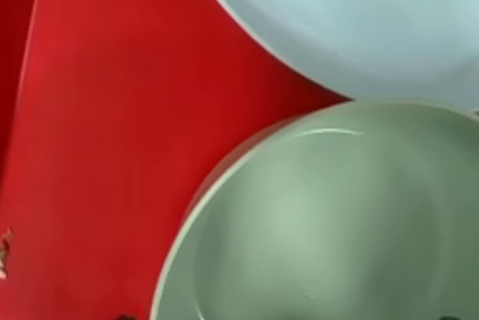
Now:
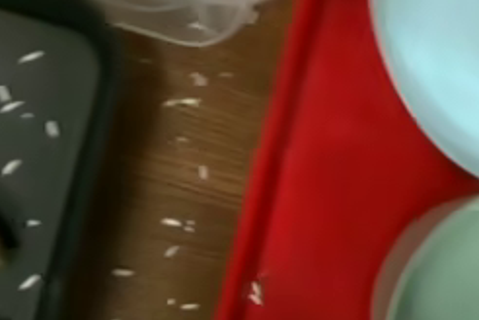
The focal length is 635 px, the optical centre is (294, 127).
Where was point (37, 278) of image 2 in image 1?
out of view
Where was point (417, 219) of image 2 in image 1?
[243, 147]
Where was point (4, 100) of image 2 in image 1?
out of view
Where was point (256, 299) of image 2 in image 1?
out of view
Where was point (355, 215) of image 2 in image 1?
[146, 143]
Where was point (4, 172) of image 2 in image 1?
out of view
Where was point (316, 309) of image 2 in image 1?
[94, 278]
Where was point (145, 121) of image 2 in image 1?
out of view
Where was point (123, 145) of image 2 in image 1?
out of view
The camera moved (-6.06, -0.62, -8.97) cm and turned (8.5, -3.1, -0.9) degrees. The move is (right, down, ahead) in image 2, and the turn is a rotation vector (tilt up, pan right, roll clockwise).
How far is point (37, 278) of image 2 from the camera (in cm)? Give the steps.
In image 1: out of view, so can't triangulate
Depth: about 24.5 cm
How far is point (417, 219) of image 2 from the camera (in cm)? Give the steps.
In image 1: (243, 147)
Lens distortion: small
With the camera's turn undone = (243, 147) rotated by (-8.5, 3.1, 0.9) degrees = (276, 242)
Disparity in x = 276 - 417 = -141 px
Pixels from centre = 276 - 294 = -18 px
Depth = (focal length * move right - pixels from centre * move ahead) / disparity = (635 * (-6.06) - (-18) * (-8.97)) / (-141) = (-3848.1 - 161.46) / (-141) = -4009.56 / (-141) = 28.4 cm
